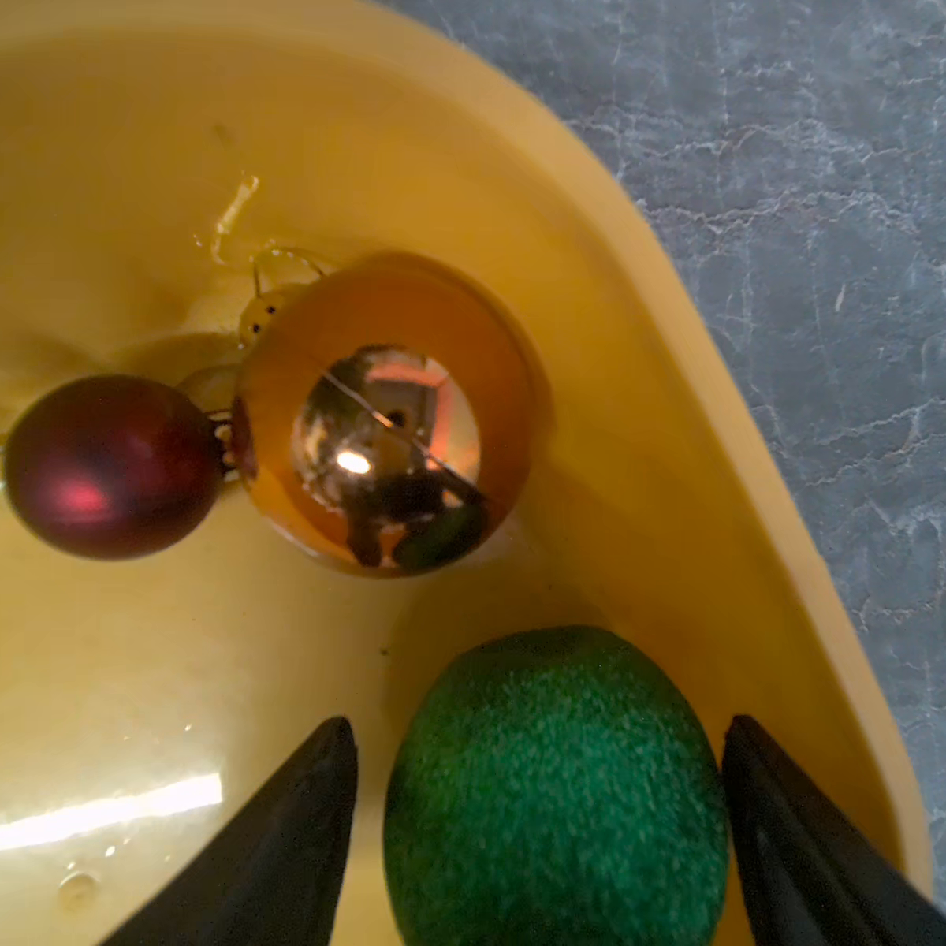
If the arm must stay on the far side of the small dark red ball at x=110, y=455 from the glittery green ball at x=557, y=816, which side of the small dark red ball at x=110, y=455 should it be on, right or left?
left
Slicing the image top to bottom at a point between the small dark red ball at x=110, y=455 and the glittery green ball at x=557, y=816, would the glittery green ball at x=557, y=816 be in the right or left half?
right
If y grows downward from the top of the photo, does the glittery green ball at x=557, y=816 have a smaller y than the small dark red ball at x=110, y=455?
no
